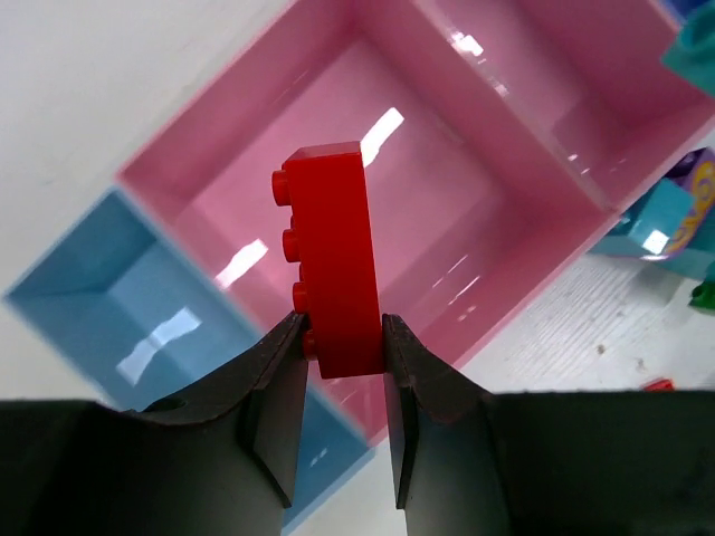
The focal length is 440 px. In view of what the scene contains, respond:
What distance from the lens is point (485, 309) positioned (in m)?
0.216

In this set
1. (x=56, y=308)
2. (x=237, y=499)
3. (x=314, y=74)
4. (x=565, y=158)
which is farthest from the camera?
(x=314, y=74)

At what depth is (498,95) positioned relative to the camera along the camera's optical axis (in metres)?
0.189

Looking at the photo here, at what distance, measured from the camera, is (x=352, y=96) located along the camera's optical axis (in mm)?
253

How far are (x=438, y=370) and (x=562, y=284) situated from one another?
0.666 feet

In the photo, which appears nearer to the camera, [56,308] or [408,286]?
[56,308]

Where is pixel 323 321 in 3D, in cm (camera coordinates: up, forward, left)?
(-1.3, 11.8, 1.0)

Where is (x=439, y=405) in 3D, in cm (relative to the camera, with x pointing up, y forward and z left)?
(-2.2, 7.2, -1.3)

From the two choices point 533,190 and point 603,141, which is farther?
point 603,141

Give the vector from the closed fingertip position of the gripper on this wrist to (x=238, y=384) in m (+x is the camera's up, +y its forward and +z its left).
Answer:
(-0.005, -0.064, 0.018)

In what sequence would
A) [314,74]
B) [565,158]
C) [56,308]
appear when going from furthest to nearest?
[314,74]
[56,308]
[565,158]

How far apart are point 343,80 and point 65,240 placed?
16.6 centimetres

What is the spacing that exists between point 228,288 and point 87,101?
163 millimetres

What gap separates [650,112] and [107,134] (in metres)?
0.307

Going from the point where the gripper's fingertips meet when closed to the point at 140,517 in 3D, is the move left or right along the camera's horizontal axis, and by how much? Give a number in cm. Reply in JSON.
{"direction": "left", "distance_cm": 1.7}

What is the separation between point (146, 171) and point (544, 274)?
187 millimetres

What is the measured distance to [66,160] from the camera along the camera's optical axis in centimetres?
26.0

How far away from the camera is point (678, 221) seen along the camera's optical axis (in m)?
0.200

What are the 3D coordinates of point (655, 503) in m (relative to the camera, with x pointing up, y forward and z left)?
(-0.015, 0.029, -0.020)

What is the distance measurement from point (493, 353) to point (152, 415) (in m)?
0.233

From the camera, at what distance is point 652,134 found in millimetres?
224

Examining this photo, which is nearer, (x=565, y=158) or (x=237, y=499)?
(x=237, y=499)

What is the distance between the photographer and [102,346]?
0.219m

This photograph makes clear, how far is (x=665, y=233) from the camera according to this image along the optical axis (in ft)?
0.659

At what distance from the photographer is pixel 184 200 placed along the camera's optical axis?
246 mm

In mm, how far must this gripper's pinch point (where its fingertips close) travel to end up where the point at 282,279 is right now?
118

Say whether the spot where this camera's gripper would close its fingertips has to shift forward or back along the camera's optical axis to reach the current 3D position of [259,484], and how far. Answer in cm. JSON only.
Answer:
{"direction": "back", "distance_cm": 7.0}
